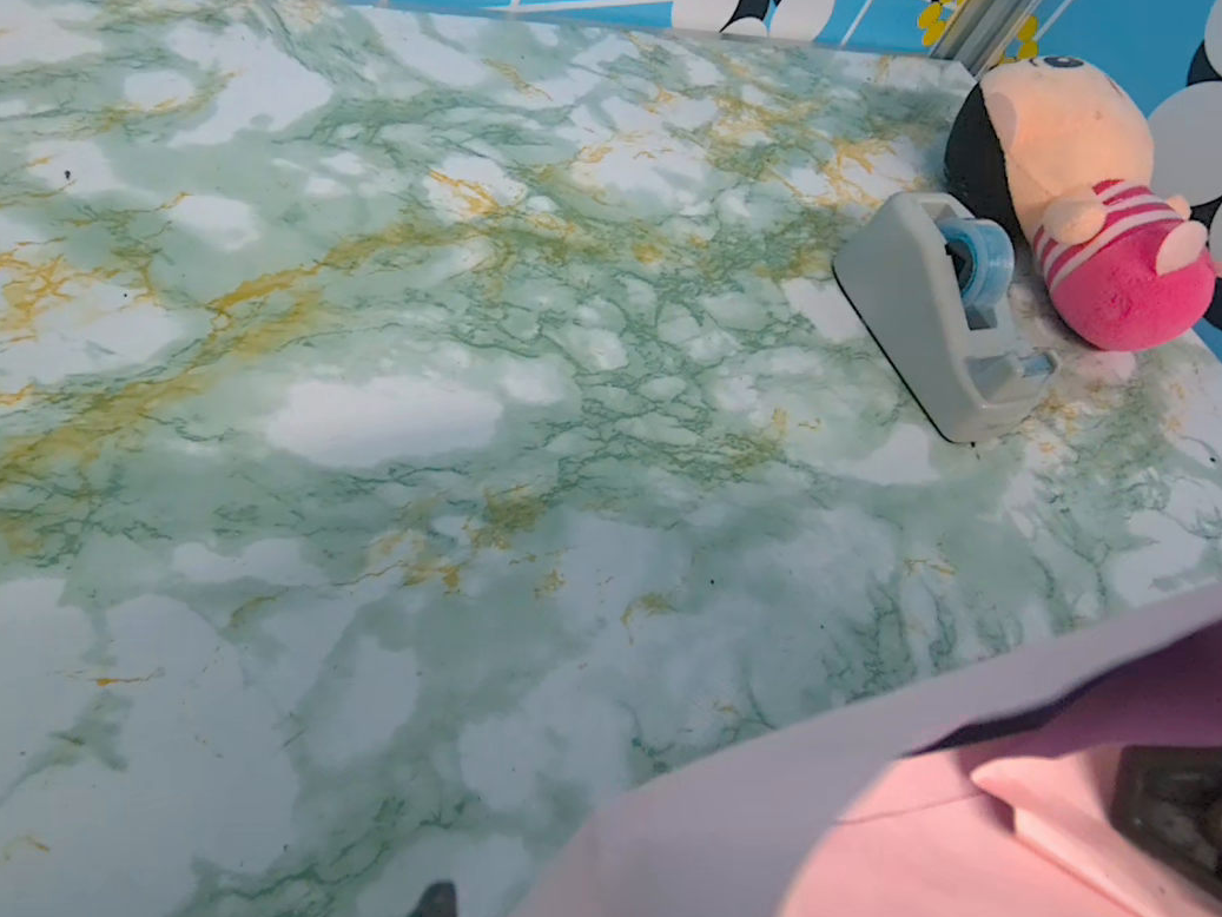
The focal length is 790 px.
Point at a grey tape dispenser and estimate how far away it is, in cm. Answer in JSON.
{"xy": [926, 268], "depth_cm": 38.1}
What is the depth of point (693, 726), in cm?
26.4
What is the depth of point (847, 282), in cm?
41.9
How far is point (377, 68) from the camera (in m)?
0.393
